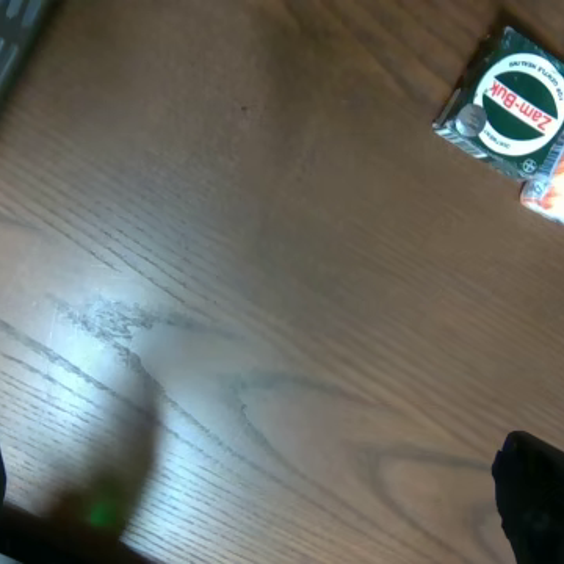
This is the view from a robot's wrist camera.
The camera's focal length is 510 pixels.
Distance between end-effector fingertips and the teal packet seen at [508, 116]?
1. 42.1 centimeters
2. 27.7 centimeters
2

